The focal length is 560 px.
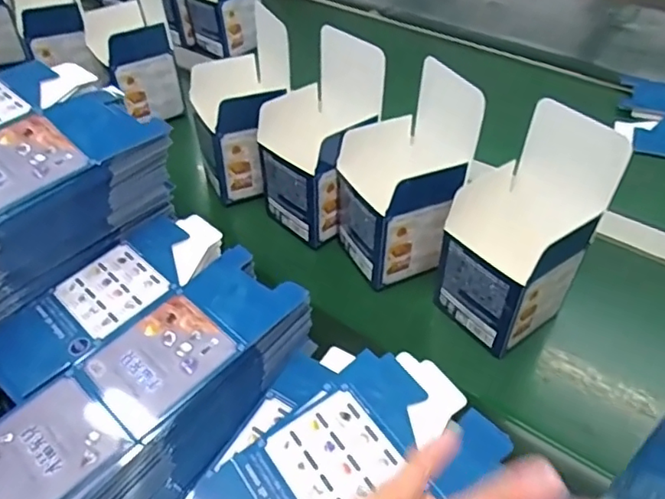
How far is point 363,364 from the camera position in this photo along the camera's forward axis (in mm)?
394

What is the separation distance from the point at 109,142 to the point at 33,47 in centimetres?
38.1

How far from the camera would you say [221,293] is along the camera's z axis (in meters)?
0.418

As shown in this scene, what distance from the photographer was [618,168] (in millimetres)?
401

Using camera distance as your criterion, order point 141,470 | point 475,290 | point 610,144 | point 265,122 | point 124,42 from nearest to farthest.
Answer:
point 141,470, point 610,144, point 475,290, point 265,122, point 124,42

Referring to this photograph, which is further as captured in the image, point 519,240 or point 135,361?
point 519,240

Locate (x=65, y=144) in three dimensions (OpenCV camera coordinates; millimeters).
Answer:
(-198, -78, 419)

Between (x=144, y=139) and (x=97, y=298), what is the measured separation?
4.98 inches

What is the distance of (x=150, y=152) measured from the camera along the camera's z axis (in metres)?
0.447

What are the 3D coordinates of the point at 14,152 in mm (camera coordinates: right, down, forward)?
(-232, -70, 410)

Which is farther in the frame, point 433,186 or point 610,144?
point 433,186

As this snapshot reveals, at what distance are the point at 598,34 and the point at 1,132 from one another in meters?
0.844

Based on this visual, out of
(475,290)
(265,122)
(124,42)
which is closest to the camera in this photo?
(475,290)

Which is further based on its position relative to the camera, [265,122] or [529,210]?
[265,122]

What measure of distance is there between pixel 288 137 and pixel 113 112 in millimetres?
179

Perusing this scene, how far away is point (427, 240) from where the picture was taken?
51.5 centimetres

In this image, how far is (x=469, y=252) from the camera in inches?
17.72

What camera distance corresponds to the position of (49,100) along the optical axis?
17.95 inches

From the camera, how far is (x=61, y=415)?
1.185 feet

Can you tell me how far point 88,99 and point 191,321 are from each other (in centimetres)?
20.8

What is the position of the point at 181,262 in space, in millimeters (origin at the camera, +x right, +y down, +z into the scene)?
(-118, 10, 441)

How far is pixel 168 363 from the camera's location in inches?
14.98

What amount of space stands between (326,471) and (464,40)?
0.734 m
